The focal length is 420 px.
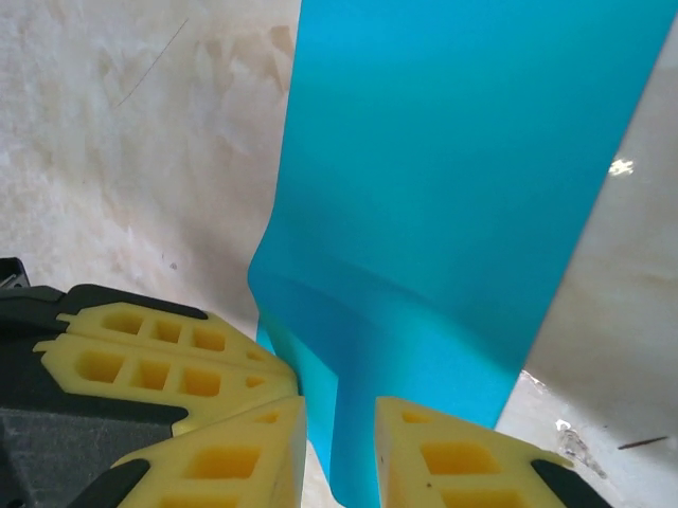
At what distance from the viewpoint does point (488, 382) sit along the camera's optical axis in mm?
110

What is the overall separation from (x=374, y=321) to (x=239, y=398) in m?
0.05

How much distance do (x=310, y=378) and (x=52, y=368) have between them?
83 mm

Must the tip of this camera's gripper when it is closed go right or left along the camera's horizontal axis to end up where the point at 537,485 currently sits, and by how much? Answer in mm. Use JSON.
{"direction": "right", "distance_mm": 27}

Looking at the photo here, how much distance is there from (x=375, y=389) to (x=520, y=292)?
5.8cm

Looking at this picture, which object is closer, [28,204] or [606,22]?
[606,22]

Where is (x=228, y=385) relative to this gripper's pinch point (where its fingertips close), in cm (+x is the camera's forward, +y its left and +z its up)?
(1.2, 2.9, 0.3)

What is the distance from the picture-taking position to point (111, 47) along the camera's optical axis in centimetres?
20.2

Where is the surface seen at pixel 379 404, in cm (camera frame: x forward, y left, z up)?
(8.4, -0.8, -3.0)

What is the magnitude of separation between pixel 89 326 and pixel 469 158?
107mm

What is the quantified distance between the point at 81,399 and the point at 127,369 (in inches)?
0.54

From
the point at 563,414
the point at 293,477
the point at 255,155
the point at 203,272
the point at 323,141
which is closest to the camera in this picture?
the point at 293,477

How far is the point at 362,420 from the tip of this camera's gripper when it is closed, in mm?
52

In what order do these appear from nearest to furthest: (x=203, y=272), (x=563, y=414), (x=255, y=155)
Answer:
1. (x=563, y=414)
2. (x=255, y=155)
3. (x=203, y=272)

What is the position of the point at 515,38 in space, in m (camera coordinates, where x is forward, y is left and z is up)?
(0.091, -0.039, 0.049)

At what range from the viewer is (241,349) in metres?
0.12

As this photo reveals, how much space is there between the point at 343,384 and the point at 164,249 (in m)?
0.12

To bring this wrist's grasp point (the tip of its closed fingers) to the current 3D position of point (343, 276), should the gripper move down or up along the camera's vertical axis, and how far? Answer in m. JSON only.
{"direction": "up", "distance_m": 0.029}

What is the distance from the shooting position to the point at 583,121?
8.6 centimetres

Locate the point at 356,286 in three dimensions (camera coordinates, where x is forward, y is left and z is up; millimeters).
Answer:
(132, -5, -9)

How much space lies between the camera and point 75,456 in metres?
0.08

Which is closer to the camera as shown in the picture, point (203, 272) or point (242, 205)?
point (242, 205)

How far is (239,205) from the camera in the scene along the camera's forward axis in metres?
0.16

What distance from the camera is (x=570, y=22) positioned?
0.09 m

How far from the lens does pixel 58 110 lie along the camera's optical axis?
257 millimetres

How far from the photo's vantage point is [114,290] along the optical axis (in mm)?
128
